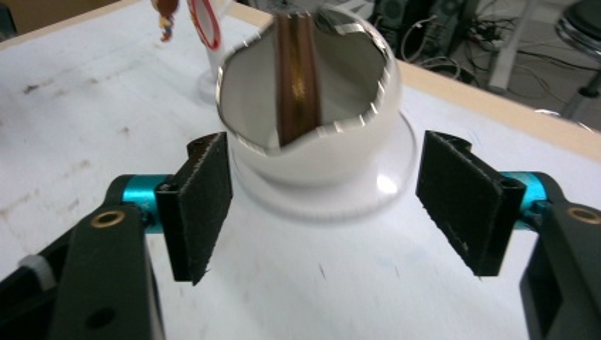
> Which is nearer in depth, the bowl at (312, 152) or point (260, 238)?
the bowl at (312, 152)
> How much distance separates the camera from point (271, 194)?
24.2 cm
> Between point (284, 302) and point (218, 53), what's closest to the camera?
point (284, 302)
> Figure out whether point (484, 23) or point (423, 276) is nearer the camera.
point (423, 276)
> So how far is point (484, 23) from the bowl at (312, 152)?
195.9 cm
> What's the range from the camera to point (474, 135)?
29.8 cm
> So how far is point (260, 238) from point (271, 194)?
3.5 cm
